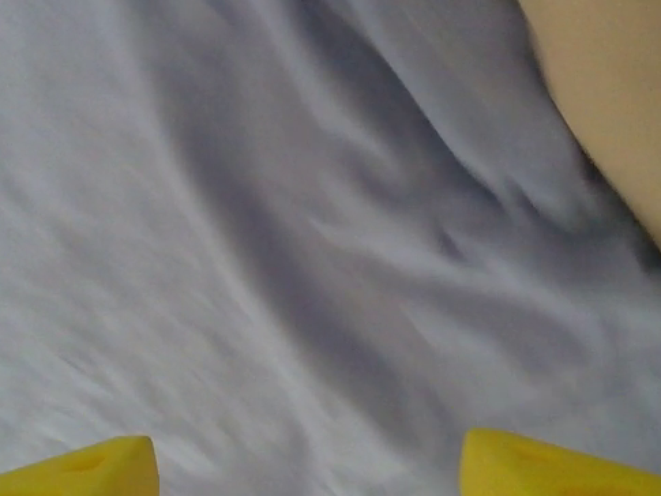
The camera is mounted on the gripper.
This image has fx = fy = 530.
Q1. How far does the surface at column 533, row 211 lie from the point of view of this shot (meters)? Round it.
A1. 0.14 m

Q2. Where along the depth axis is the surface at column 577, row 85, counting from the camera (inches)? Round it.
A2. 4 in

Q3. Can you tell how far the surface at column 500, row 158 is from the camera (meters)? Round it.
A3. 0.14 m

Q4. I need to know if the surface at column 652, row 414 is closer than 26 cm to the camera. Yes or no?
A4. yes

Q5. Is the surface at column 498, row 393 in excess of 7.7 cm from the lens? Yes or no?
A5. yes

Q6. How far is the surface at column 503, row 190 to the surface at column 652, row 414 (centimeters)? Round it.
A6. 7 cm

